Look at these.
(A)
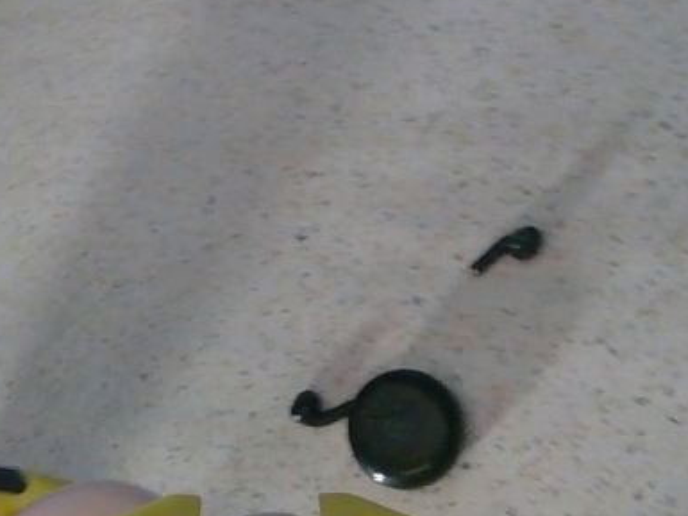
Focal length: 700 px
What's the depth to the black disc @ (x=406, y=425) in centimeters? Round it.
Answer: 28
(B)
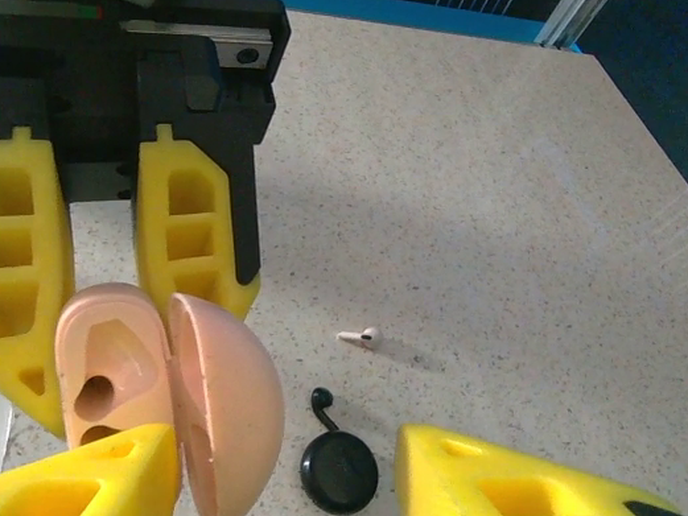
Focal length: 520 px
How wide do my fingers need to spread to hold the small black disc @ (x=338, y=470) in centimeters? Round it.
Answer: 5
